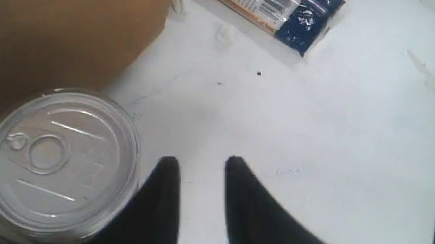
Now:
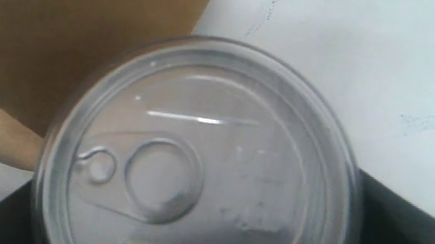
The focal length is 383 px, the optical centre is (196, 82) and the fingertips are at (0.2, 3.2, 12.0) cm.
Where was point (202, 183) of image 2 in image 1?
[67, 160]
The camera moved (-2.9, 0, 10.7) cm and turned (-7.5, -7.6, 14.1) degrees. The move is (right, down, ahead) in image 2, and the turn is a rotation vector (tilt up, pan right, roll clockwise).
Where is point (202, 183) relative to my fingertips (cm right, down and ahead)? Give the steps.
In image 1: (67, 160)
Lens distortion: small
With the camera's turn undone = (67, 160) rotated by (7.5, 7.6, -14.1) degrees = (139, 129)
Shift in x = 139 - 202 = -63 px
Pixels from centre = 139 - 196 = -57 px
Depth = (focal length * move right - pixels from centre * move ahead) / shift = (383 * (-2.9) - (-57) * 10.7) / (-63) = (-1110.7 - (-609.9)) / (-63) = -500.8 / (-63) = 7.9 cm
Right of the camera = (x - centre x) * depth / focal length = (202 - 196) * 7.9 / 383 = 0.1 cm
Down from the camera = (y - centre y) * depth / focal length = (183 - 82) * 7.9 / 383 = 2.1 cm
From the fingertips = (right, down, depth) - fingertips = (0.1, 2.1, 7.9) - (0.2, 3.2, 12.0) = (-0.1, -1.1, -4.1) cm
Between the fingers? no
